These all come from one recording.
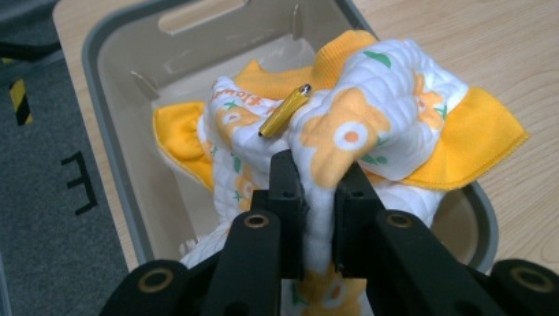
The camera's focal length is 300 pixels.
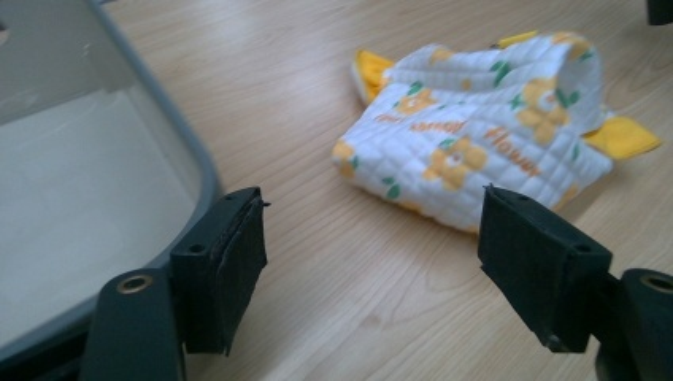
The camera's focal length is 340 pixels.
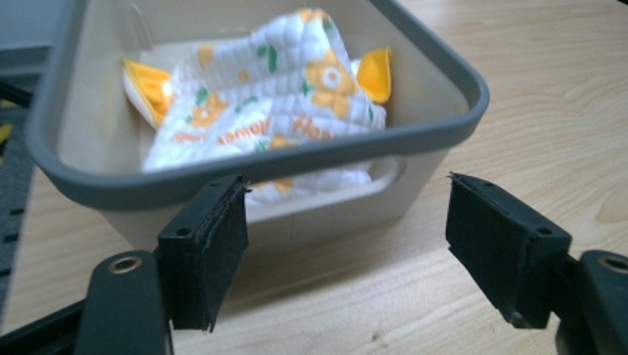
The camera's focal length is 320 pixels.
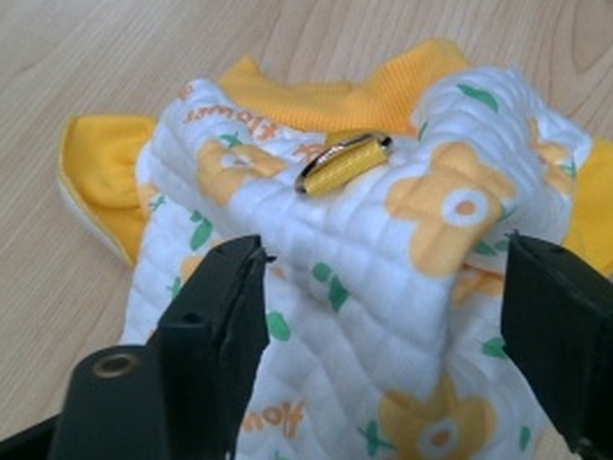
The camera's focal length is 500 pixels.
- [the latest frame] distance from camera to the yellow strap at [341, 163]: 10.9 cm.
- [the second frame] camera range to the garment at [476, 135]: 16.4 cm.
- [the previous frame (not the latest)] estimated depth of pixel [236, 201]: 8.7 cm.
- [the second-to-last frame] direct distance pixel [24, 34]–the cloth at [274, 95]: 143.4 cm.
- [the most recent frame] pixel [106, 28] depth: 23.6 cm.
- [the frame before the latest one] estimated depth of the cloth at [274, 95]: 17.0 cm.
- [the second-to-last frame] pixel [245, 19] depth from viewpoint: 32.0 cm.
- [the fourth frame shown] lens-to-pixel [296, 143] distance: 15.1 cm.
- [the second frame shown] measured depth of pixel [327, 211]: 21.2 cm.
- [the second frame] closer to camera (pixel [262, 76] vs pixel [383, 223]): Pixel [383, 223].
